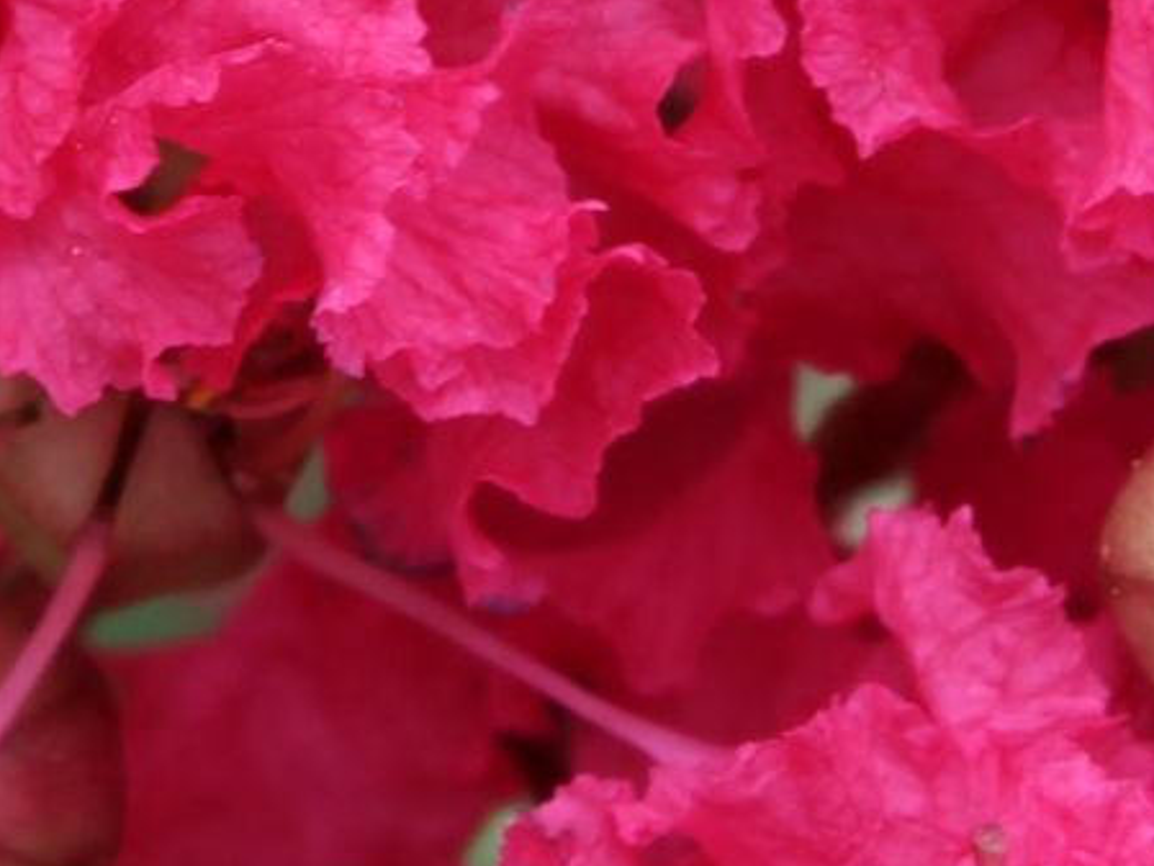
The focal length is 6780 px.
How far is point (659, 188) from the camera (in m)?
0.139
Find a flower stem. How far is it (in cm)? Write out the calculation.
Pixel: (484, 641)
Endpoints: (253, 515), (710, 764)
Size in pixels = √((710 − 253)² + (764 − 515)²) = 520 px
Real size ≈ 1.1 cm
Depth = focal length × real size / size in pixels = 6780 × 1.1 / 520 = 14.3 cm
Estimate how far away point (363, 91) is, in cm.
13.3
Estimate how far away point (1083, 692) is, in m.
0.137
